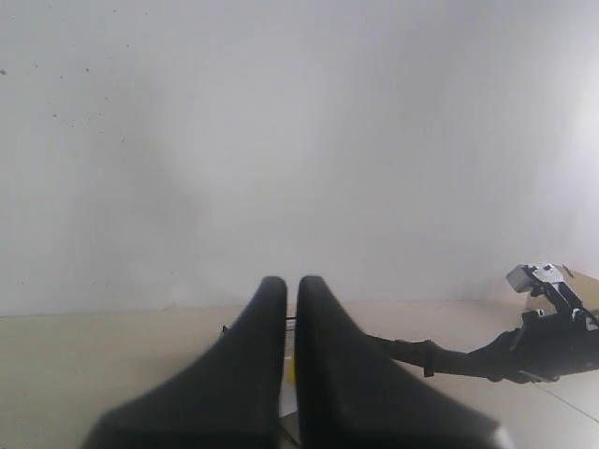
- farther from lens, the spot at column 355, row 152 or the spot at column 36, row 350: the spot at column 355, row 152
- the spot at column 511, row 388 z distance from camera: 816 millimeters
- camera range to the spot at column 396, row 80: 888 millimeters
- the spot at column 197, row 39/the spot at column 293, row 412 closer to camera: the spot at column 293, row 412
